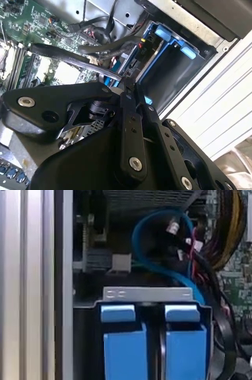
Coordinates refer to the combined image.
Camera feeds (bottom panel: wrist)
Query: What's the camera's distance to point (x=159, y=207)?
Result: 23.5 cm
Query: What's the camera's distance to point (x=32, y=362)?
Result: 34.0 cm
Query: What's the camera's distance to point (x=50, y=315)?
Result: 34.0 cm
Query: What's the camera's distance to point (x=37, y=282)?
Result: 34.0 cm
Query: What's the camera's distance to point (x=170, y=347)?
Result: 18.5 cm
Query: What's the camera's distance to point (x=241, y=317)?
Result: 31.9 cm
